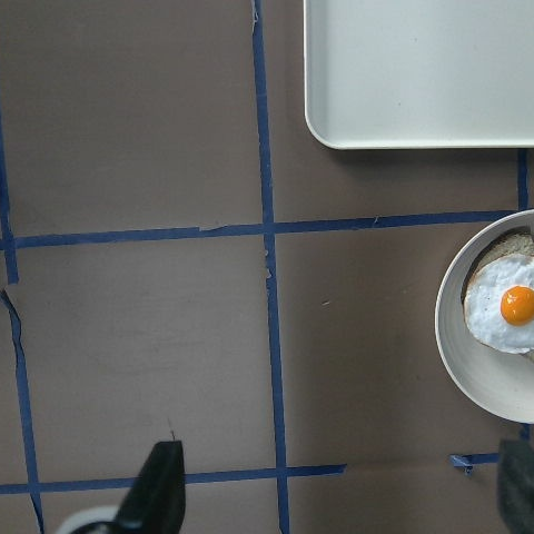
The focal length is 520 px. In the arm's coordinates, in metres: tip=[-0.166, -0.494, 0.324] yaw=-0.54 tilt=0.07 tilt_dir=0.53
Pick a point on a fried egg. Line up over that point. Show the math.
Fried egg: at (514, 305)
Where the gripper would land: (300, 312)
Gap right in the image ≈ 0.188 m
Gap up in the image ≈ 0.007 m
Image right, in the arm's axes = (cos(yaw), sin(yaw)) = (cos(-0.54), sin(-0.54)) = (0.858, -0.514)
Image up, in the arm's axes = (-sin(yaw), cos(yaw)) = (0.514, 0.858)
Move = gap right × image right + gap up × image up = 0.188 × (0.858, -0.514) + 0.007 × (0.514, 0.858) = (0.165, -0.091) m
Target = tip + move = (-0.166, -0.494) + (0.165, -0.091) = (-0.001, -0.585) m
Length of the move = √(0.165² + (-0.091)²) = 0.188 m
Lined up already (within 0.02 m)? 0.188 ≥ 0.02, so no
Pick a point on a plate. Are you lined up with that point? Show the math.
Plate: at (502, 383)
Where the gripper would land: (300, 312)
Gap right in the image ≈ 0.192 m
Gap up in the image ≈ -0.071 m
Image right, in the arm's axes = (cos(yaw), sin(yaw)) = (cos(-0.54), sin(-0.54)) = (0.858, -0.514)
Image up, in the arm's axes = (-sin(yaw), cos(yaw)) = (0.514, 0.858)
Move = gap right × image right + gap up × image up = 0.192 × (0.858, -0.514) + (-0.071) × (0.514, 0.858) = (0.128, -0.160) m
Target = tip + move = (-0.166, -0.494) + (0.128, -0.160) = (-0.038, -0.654) m
Length of the move = √(0.128² + (-0.160)²) = 0.205 m
Lined up (within 0.02 m)? 0.205 ≥ 0.02, so no
